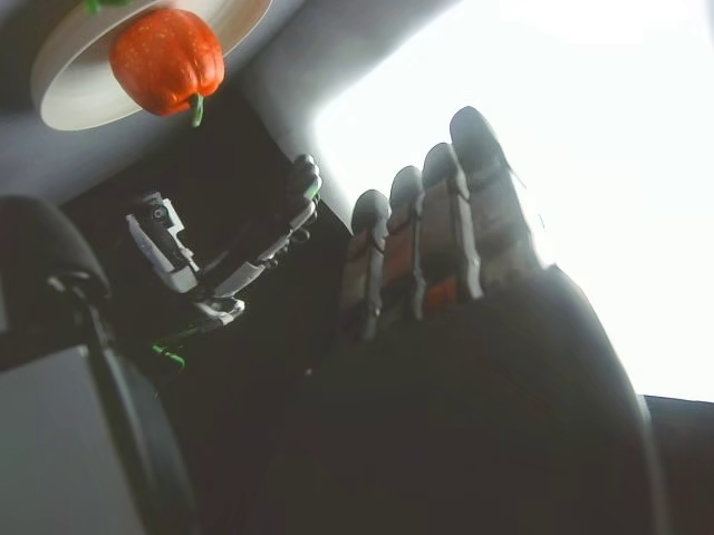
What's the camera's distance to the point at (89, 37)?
It's about 8.2 inches away.
